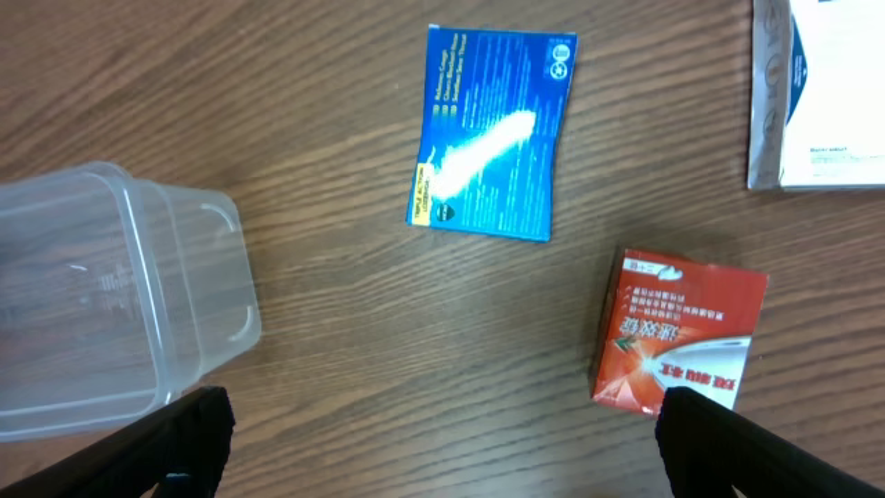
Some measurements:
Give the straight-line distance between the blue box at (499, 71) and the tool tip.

199 mm

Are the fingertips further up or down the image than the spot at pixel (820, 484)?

Up

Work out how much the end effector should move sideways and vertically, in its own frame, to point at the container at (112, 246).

250 mm to the left, 70 mm down

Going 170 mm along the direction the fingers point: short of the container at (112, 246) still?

Yes

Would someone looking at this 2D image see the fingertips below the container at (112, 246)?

Yes

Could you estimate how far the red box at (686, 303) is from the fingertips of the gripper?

186 mm

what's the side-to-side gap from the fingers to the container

250 mm to the left

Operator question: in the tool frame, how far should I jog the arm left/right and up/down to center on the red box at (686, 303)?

127 mm to the right, 51 mm down

